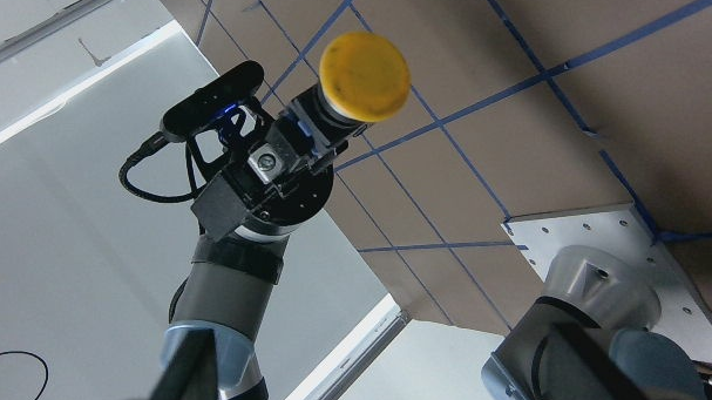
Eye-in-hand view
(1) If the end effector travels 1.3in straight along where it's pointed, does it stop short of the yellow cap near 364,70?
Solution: Yes.
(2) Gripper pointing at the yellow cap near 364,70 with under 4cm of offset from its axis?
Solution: No.
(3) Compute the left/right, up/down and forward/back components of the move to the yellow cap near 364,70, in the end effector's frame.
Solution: 0.1in left; 3.1in up; 3.0in forward.
